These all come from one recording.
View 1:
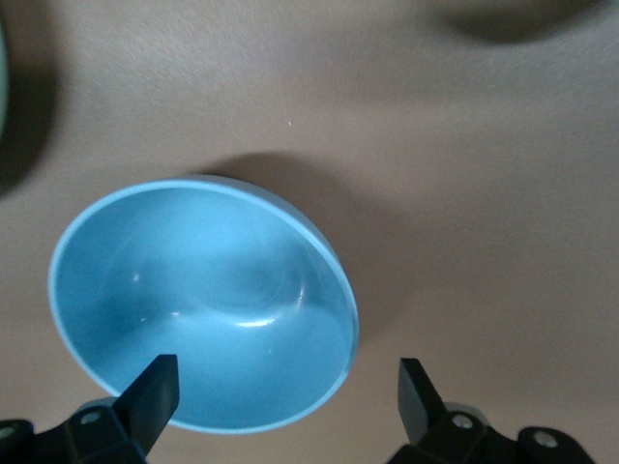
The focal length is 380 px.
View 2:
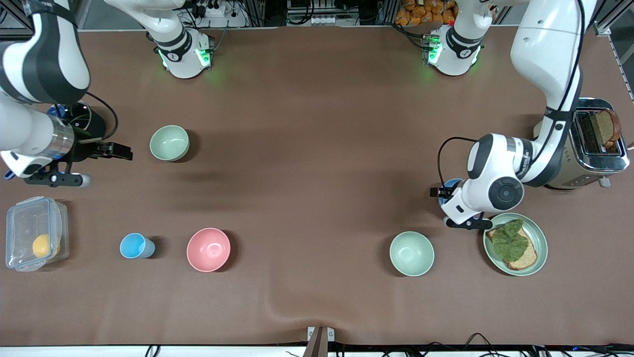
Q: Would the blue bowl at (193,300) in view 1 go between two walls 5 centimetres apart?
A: nope
